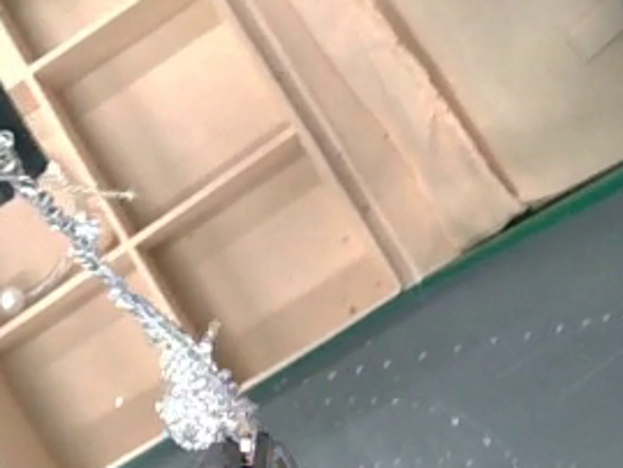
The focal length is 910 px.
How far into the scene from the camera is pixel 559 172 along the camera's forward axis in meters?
0.255

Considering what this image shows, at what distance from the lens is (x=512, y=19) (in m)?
0.241

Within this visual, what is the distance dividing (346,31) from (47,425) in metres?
0.207

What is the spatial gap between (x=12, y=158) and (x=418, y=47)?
0.543ft

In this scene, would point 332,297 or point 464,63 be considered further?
point 332,297

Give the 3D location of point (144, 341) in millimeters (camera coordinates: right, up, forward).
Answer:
(-71, -46, 382)

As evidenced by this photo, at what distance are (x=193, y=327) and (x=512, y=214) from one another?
0.511ft

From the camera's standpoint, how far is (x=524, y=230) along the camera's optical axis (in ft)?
0.814

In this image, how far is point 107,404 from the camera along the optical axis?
380 mm

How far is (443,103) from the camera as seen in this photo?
28.6cm

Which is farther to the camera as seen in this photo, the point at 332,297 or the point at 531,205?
the point at 332,297

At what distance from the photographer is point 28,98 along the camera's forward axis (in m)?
0.380

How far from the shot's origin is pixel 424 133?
0.297 m

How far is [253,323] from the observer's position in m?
0.383

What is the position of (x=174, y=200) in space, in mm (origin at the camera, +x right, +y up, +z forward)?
(-58, 14, 388)

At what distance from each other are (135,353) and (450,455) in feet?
0.462

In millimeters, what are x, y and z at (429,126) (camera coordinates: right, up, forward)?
(37, 33, 293)

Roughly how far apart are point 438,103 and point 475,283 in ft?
0.403

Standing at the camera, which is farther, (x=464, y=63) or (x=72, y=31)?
(x=72, y=31)

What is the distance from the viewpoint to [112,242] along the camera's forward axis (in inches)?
14.92

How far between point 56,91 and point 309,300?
139mm
